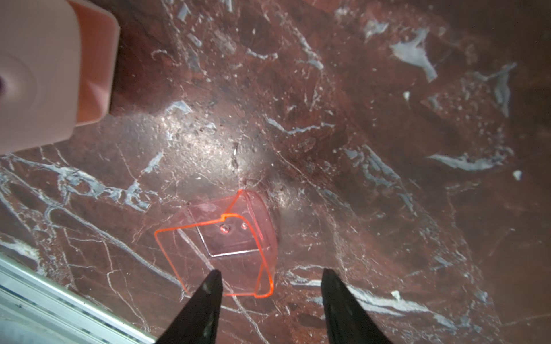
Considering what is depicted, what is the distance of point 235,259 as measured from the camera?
0.150 metres

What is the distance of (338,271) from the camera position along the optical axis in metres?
0.142

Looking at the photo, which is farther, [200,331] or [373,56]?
[373,56]

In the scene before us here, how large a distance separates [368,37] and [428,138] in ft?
0.191

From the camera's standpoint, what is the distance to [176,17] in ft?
0.318

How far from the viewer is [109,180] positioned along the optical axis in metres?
0.137

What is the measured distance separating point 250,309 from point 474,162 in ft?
0.608

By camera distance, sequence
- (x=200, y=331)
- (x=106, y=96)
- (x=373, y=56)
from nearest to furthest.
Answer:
(x=200, y=331) < (x=373, y=56) < (x=106, y=96)

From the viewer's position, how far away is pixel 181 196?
0.135m

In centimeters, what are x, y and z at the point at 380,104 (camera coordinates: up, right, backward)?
(3.1, 5.7, -10.0)

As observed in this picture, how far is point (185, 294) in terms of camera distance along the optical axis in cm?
17.1

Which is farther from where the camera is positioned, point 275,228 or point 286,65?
point 275,228

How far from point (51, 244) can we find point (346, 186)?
0.819 ft

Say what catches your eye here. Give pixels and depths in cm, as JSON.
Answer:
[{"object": "tray", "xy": [220, 244], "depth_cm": 14.6}, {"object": "metal rail", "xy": [60, 301], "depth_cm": 19.8}]

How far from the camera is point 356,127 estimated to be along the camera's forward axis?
10.6 cm

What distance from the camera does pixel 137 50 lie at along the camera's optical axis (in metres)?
0.104

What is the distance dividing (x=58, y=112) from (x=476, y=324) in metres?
0.280

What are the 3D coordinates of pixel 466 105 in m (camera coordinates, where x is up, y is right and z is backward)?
(0.030, 0.097, -0.096)
